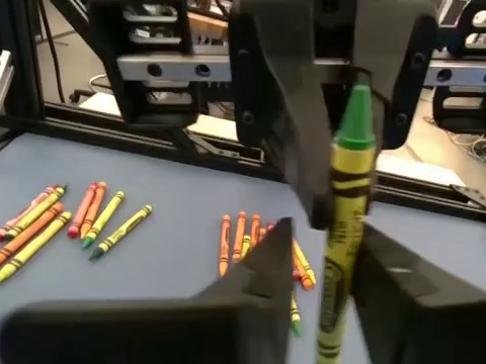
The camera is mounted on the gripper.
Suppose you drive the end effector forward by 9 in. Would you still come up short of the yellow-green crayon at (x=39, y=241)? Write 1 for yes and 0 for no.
0

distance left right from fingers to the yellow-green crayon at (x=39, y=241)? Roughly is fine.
Left: 9 in.

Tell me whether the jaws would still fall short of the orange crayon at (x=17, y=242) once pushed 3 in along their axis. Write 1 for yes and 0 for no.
1

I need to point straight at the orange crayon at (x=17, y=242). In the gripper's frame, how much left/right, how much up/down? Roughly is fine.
Left: 10 in / down: 4 in.

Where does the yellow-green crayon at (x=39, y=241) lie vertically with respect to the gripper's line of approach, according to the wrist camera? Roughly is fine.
Down: 4 in.

